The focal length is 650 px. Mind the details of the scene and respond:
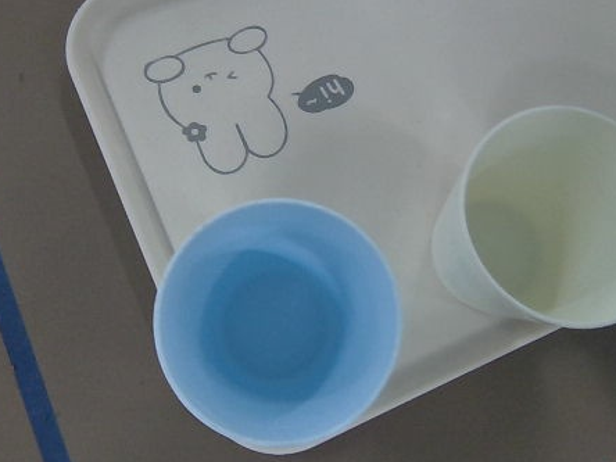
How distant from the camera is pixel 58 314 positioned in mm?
280

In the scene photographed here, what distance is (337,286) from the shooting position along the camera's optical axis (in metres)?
0.263

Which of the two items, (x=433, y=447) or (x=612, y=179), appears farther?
(x=433, y=447)

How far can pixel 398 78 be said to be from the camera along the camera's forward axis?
0.308m

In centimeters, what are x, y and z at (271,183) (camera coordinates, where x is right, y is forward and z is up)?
(-1.7, 29.4, 2.2)

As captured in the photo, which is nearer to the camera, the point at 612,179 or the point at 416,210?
the point at 612,179

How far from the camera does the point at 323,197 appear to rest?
0.295 metres

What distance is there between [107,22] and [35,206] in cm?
9.0

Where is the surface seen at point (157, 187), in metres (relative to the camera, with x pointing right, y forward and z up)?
(-0.067, 0.290, 0.019)

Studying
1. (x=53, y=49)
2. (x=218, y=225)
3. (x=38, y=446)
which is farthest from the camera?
(x=53, y=49)

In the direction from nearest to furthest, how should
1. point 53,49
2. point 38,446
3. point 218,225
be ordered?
point 218,225
point 38,446
point 53,49

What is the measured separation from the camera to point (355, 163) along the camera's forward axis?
29.9 centimetres

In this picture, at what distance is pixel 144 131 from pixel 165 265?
0.063m

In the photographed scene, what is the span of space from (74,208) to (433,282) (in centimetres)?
16.3

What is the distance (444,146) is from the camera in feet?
0.995

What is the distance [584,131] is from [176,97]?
0.176 m

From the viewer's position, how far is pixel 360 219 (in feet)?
0.965

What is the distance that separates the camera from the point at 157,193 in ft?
0.952

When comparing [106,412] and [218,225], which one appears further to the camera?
[106,412]

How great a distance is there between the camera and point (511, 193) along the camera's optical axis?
11.28 inches

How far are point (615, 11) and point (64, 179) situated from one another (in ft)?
0.925

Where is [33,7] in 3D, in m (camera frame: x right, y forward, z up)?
(-0.127, 0.304, 0.104)

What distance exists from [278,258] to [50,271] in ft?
0.327
